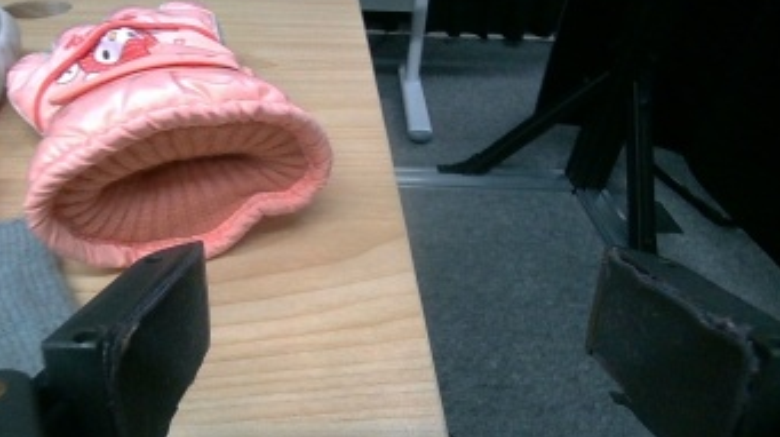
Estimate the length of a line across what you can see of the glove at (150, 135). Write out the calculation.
True size ~ 8.0 cm
Edges: (37, 152), (304, 112)
Size in pixels = sqrt((304 - 37)**2 + (152 - 112)**2) = 270 px
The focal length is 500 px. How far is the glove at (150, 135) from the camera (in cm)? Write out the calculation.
Distance from the camera = focal length * true size / size in pixels = 500 * 8.0 / 270 = 14.8 cm
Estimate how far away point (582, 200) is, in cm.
124.9
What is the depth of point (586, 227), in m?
1.186
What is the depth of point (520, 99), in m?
1.700
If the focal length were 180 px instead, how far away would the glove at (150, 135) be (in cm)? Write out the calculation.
Distance from the camera = focal length * true size / size in pixels = 180 * 8.0 / 270 = 5.3 cm
